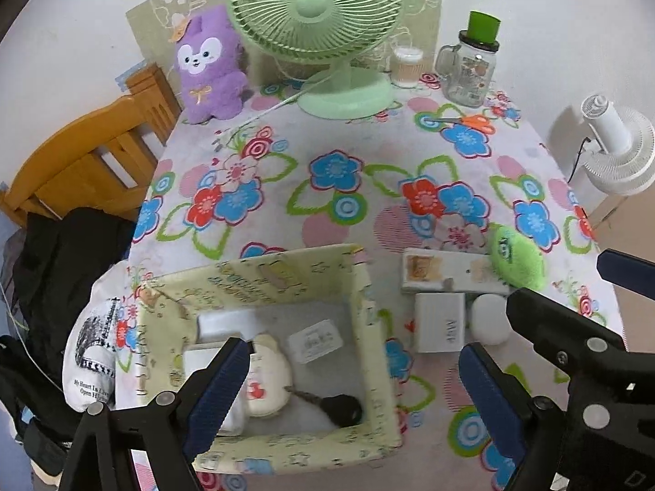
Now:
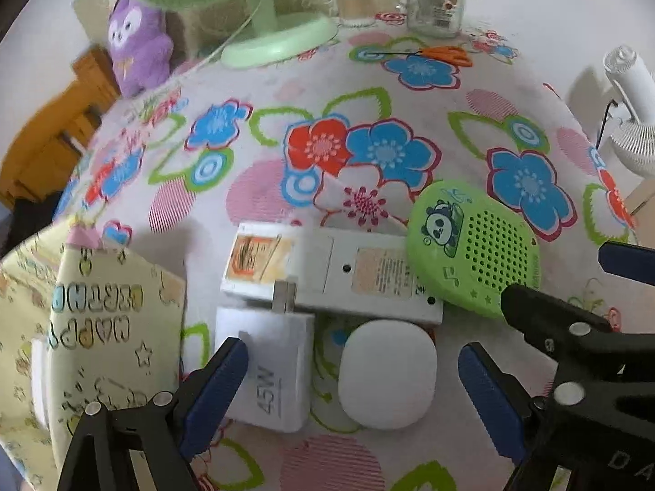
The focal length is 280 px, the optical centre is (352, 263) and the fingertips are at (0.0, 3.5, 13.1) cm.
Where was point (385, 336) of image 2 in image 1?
[490, 301]
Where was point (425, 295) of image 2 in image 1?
[502, 281]
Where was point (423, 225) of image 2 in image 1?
[498, 249]
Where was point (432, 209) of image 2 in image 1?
[500, 242]
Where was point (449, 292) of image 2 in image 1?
[512, 279]
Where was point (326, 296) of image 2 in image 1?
[462, 284]
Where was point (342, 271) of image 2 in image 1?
[466, 273]
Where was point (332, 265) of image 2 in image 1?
[461, 270]
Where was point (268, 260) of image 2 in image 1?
[430, 269]
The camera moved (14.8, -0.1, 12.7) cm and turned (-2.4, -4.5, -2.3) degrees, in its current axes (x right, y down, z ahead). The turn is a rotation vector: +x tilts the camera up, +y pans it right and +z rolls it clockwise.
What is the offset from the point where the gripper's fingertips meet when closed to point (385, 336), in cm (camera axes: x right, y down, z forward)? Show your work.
Same point in image 1: (490, 301)
Lens distortion: too large to triangulate
Depth by eye ≈ 13.0 cm
Right of the camera = (x - centre x) · depth / focal length = (385 - 352) · 13.0 / 280 = 1.5 cm
Down from the camera = (y - centre y) · depth / focal length = (336 - 263) · 13.0 / 280 = 3.4 cm
Offset = (right, down, depth) - fingertips = (1.5, 3.4, 13.0) - (0.0, 3.5, 13.1) = (1.5, -0.1, -0.1) cm
Between the fingers? yes
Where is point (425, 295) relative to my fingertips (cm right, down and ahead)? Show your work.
Same point in image 1: (502, 281)
Lens distortion: too large to triangulate
Depth by eye ≈ 13.4 cm
Right of the camera = (x - centre x) · depth / focal length = (425 - 352) · 13.4 / 280 = 3.5 cm
Down from the camera = (y - centre y) · depth / focal length = (295 - 263) · 13.4 / 280 = 1.5 cm
Offset = (right, down, depth) - fingertips = (3.5, 1.5, 13.4) - (0.0, 3.5, 13.1) = (3.5, -2.0, 0.3) cm
Between the fingers? no
